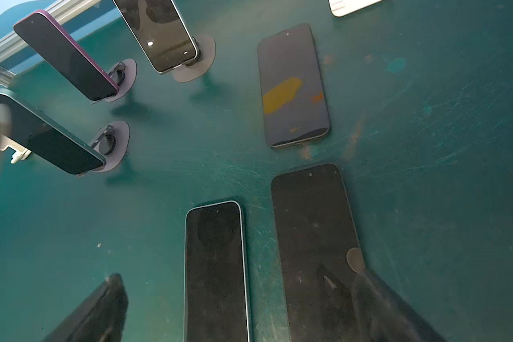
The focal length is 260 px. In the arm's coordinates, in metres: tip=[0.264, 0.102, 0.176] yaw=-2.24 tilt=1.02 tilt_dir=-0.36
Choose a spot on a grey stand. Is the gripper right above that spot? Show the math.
Grey stand: pixel (202, 66)
Going straight down, the gripper lands at: (317, 284)
Gap right in the picture ≈ -0.130 m
Gap up in the picture ≈ 0.274 m
Picture right, in the arm's axes = (cos(yaw), sin(yaw)) = (cos(-2.24), sin(-2.24)) = (-0.620, -0.784)
Picture up, in the arm's axes = (-sin(yaw), cos(yaw)) = (0.784, -0.620)
Move = gap right · picture right + gap up · picture up = -0.130 · (-0.620, -0.784) + 0.274 · (0.784, -0.620) = (0.295, -0.068) m
Target = tip + move = (0.264, 0.102) + (0.295, -0.068) = (0.559, 0.034) m
Distance to move = √(0.295² + (-0.068)²) = 0.303 m
Lined up (within 0.02 m)? 0.303 ≥ 0.02, so no
